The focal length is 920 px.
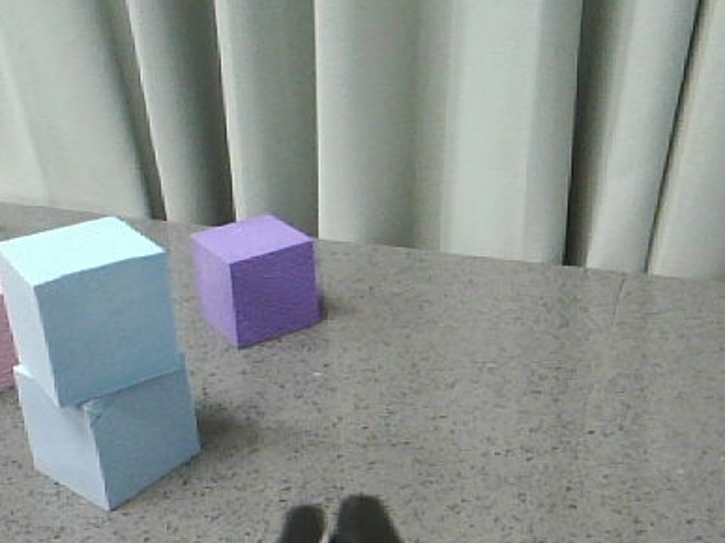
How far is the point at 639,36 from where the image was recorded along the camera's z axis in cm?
60.1

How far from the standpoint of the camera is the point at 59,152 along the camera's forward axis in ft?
2.636

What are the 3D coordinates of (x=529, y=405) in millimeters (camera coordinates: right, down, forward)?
(92, 74, 507)

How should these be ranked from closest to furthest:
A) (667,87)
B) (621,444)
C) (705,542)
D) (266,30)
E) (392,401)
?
(705,542)
(621,444)
(392,401)
(667,87)
(266,30)

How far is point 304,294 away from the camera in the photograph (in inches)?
23.21

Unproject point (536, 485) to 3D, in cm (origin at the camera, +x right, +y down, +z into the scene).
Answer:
(8.4, 10.3, 44.3)

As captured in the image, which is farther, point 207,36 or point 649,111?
point 207,36

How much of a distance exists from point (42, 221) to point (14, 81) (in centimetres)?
12.1

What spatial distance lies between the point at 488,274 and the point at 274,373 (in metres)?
0.195

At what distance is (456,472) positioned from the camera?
1.490 feet

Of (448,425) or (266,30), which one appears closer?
(448,425)

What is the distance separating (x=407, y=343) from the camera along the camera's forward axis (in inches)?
22.65

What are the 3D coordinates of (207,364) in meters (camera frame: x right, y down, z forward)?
(-0.095, 0.057, 0.559)

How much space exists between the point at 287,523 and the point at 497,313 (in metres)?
0.510

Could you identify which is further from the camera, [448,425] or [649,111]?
[649,111]

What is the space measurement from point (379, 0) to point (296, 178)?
0.168 meters

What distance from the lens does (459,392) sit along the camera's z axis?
52.1 cm

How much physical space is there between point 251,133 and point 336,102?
0.088m

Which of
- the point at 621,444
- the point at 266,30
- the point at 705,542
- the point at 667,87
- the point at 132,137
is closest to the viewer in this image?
the point at 705,542

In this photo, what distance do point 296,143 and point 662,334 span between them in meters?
0.334

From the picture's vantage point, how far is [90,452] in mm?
423

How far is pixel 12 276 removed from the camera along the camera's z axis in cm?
40.2

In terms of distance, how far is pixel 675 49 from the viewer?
0.598 meters
